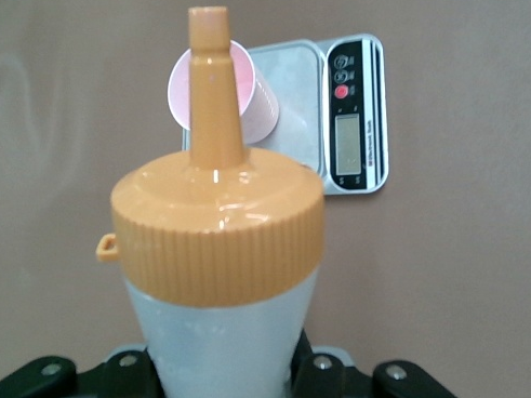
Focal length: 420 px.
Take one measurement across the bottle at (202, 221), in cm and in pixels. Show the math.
True size ≈ 5.0 cm
Edges: (110, 198), (321, 251)
Apparent size = √((321 - 110)² + (251 - 198)²) = 218 px
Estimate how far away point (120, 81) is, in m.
0.516
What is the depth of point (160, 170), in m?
0.102
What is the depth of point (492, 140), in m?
0.356
